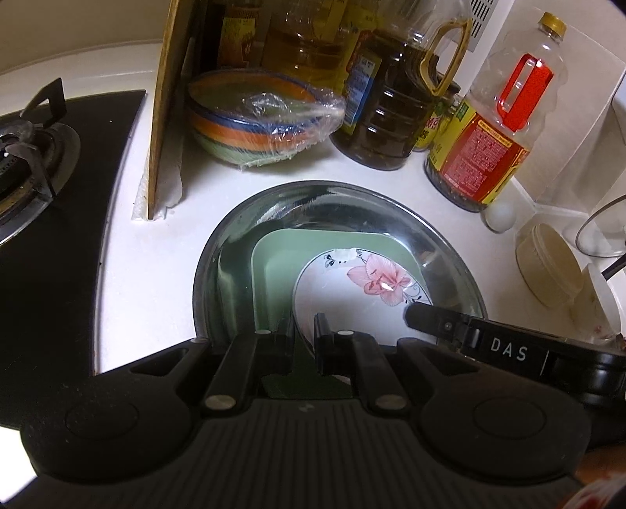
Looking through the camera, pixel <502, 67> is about 0.232 metres away.
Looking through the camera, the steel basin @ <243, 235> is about 0.193 metres away.
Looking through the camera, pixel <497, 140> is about 0.265 metres away.
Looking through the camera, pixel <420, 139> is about 0.384 metres away.
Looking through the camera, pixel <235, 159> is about 0.250 metres away.
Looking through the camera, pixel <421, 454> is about 0.041 metres away.
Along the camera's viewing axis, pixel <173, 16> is 0.099 metres out.
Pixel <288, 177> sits 0.286 metres from the camera.
